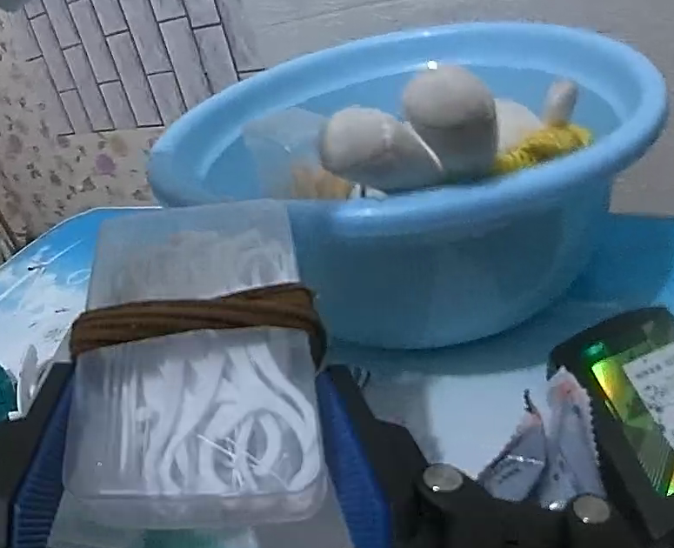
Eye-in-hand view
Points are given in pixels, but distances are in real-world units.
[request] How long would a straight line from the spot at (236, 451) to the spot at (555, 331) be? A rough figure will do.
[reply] Around 17 centimeters
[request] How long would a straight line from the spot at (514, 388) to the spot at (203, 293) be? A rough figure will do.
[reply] Around 14 centimeters
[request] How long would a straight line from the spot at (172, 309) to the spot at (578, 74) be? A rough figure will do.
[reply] Around 26 centimeters
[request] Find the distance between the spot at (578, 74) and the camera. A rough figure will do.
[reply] Around 26 centimeters
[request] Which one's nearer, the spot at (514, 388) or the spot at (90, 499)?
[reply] The spot at (90, 499)
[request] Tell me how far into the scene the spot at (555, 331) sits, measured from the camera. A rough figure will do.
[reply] Around 22 centimeters
